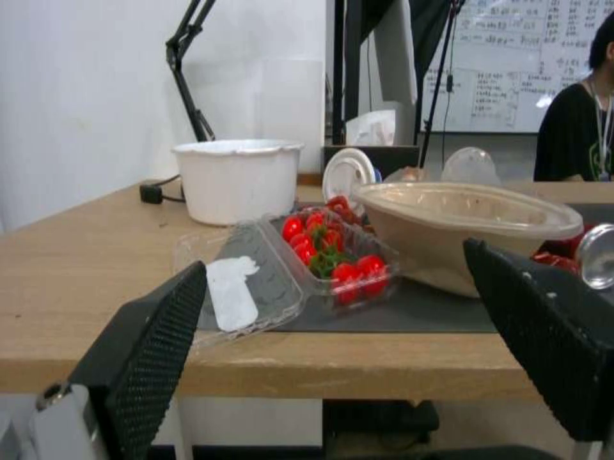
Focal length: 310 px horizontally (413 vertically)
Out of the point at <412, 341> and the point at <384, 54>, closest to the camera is the point at <412, 341>.
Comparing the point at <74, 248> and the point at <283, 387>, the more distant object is the point at <74, 248>.
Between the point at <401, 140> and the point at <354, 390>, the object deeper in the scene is the point at <401, 140>.
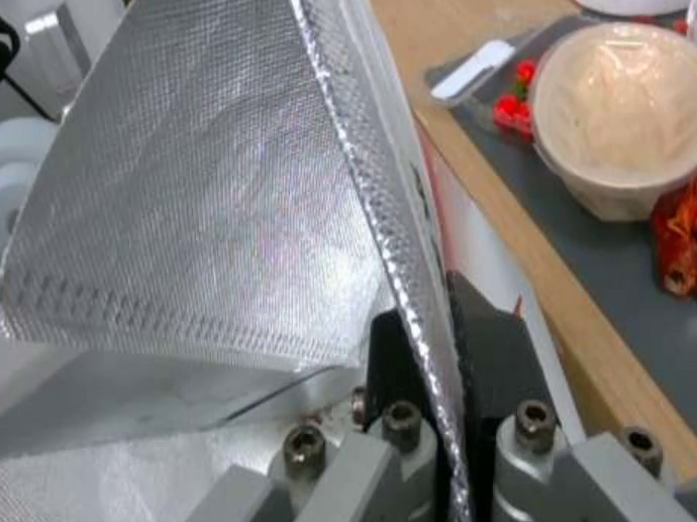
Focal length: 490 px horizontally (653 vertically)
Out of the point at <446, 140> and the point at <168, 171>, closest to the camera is the point at <168, 171>.
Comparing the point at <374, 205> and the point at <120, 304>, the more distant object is the point at <120, 304>.
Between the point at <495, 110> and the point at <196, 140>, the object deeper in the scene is the point at <495, 110>.
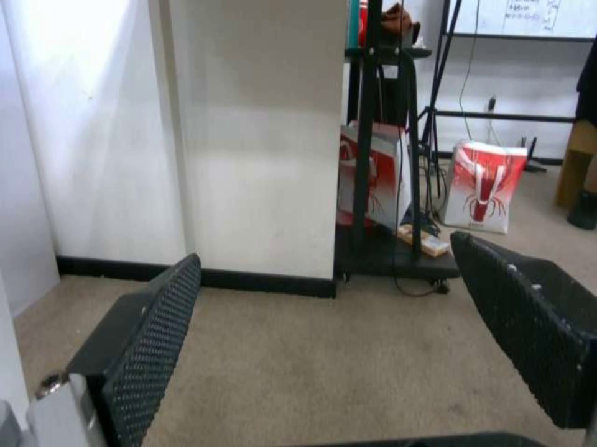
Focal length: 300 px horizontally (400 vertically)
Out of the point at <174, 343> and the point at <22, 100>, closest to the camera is the point at <174, 343>.
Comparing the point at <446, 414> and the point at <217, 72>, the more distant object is the point at <217, 72>.
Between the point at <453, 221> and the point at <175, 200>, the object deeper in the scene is the point at <453, 221>.
